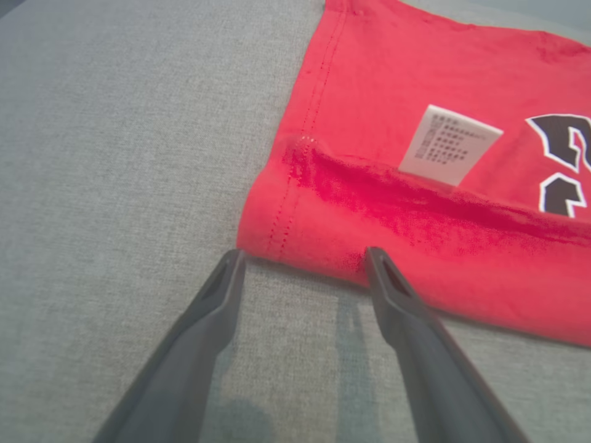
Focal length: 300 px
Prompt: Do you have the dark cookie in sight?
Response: No

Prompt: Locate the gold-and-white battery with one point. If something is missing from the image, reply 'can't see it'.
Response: can't see it

Prompt: I want to know how far point (95, 207) is from the camera. Measure in cm.
Response: That's 14.3 centimeters.

Prompt: Point (267, 201) is how far from the camera? Measure in cm.
Response: It's 12.0 centimeters away.

